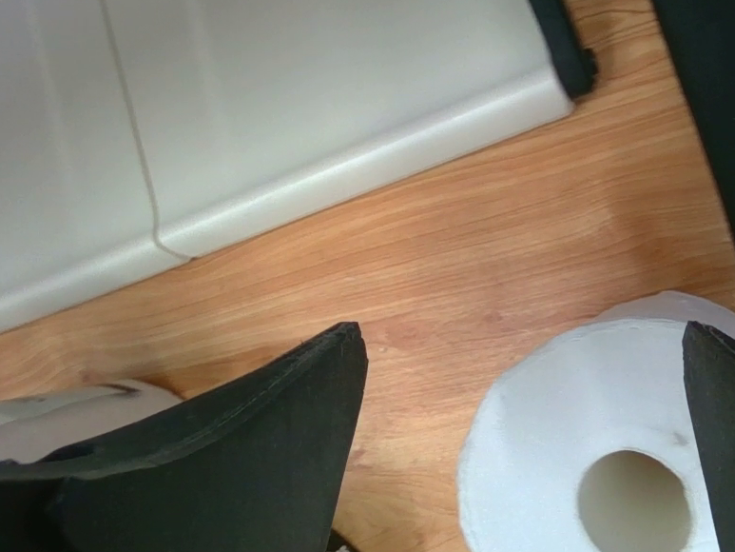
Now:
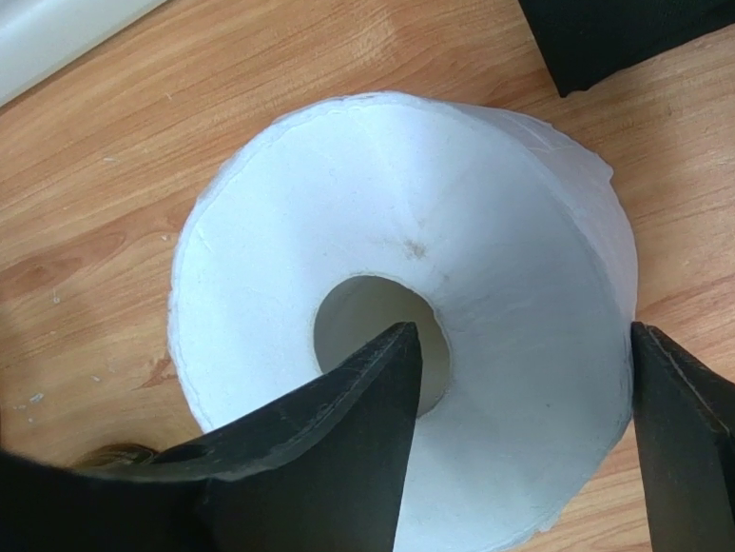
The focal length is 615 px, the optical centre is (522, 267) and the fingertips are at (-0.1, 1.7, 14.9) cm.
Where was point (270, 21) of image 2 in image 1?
[507, 194]
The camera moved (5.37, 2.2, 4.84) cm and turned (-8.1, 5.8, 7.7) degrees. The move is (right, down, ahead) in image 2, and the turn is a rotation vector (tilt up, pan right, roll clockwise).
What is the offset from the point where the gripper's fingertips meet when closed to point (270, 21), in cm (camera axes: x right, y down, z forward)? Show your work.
Match in image 1: (507, 194)
Lens distortion: small
Without the rotation = (507, 194) rotated by (8.1, -5.8, -7.7) degrees = (427, 110)
Disparity in x = 427 - 270 = 157 px
Pixels from centre = 427 - 522 = -95 px
Depth = (focal length * move right - pixels from centre * move ahead) / disparity = (615 * 5.37 - (-95) * 4.84) / 157 = (3302.55 - (-459.8)) / 157 = 3762.35 / 157 = 24.0 cm
Right of the camera = (x - centre x) * depth / focal length = (270 - 522) * 24.0 / 615 = -9.8 cm
Down from the camera = (y - centre y) * depth / focal length = (21 - 267) * 24.0 / 615 = -9.6 cm
Offset = (right, down, depth) - fingertips = (-9.8, -9.6, 24.0) - (-0.1, 1.7, 14.9) = (-9.7, -11.3, 9.1) cm
Is that point where the fingertips would close? no
